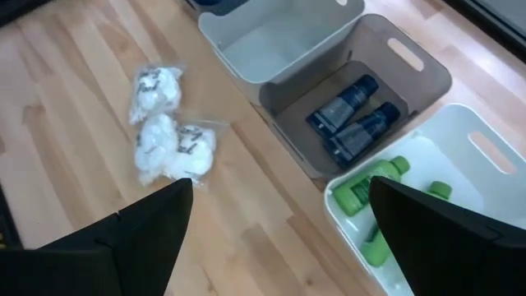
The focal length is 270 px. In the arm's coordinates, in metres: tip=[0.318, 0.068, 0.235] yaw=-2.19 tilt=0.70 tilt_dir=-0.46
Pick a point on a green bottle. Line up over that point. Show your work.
Green bottle: pixel (351, 192)
Where the gripper would land: (296, 224)
Gap right in the image ≈ 0.067 m
Gap up in the image ≈ 0.034 m
Image right, in the arm's axes = (cos(yaw), sin(yaw)) = (cos(-2.19), sin(-2.19)) = (-0.580, -0.814)
Image up, in the arm's axes = (-sin(yaw), cos(yaw)) = (0.814, -0.580)
Move = gap right * image right + gap up * image up = 0.067 * (-0.580, -0.814) + 0.034 * (0.814, -0.580) = (-0.011, -0.074) m
Target = tip + move = (0.318, 0.068) + (-0.011, -0.074) = (0.307, -0.006) m
Length of the move = sqrt((-0.011)^2 + (-0.074)^2) = 0.075 m
Already lined up (within 0.02 m)? 0.075 >= 0.02, so no
